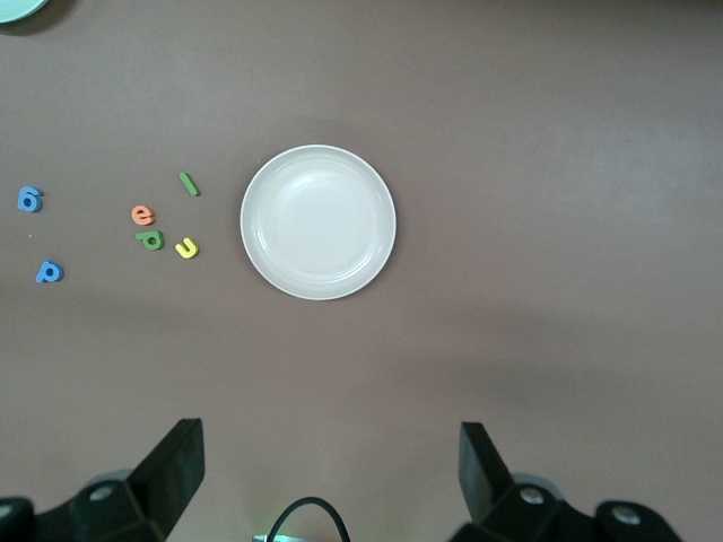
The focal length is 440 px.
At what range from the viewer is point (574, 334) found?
2.011ft

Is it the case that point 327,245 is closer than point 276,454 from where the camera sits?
Yes

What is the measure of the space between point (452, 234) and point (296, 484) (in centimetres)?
43.9

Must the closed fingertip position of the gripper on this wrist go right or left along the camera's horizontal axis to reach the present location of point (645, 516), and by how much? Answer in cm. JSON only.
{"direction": "right", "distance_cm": 7.1}

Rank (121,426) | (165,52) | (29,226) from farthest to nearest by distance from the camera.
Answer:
(121,426) → (29,226) → (165,52)

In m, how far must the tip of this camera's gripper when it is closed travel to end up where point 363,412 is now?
0.492

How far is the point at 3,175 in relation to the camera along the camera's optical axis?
570 mm

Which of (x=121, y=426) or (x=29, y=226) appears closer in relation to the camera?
(x=29, y=226)

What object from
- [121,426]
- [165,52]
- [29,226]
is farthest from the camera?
[121,426]

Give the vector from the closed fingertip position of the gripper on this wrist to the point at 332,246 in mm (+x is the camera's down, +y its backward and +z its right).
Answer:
(-95, -421, -31)

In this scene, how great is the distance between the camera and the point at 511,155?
1.859 ft

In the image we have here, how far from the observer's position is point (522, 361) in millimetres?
620

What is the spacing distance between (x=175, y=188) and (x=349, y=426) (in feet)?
1.349

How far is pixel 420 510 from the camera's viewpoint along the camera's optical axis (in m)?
0.666

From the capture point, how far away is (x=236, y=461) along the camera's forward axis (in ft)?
2.132

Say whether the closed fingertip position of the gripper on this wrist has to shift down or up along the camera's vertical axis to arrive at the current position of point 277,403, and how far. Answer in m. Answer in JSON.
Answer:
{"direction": "down", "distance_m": 0.130}

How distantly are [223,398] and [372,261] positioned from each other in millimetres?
296

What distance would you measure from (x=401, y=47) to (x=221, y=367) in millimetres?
491

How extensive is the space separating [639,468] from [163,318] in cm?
73.4

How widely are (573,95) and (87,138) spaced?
62.7 centimetres

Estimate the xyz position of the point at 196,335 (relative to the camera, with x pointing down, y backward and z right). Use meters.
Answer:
(0.089, -0.613, -0.237)

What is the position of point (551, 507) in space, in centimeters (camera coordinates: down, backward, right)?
(5.4, -10.0, 4.3)

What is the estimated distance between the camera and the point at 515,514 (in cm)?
9.8

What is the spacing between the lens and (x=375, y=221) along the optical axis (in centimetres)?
57.4

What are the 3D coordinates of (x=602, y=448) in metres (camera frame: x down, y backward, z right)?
(0.263, -0.646, 0.355)

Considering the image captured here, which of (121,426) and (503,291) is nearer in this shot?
(503,291)

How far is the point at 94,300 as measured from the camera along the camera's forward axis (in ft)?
1.979
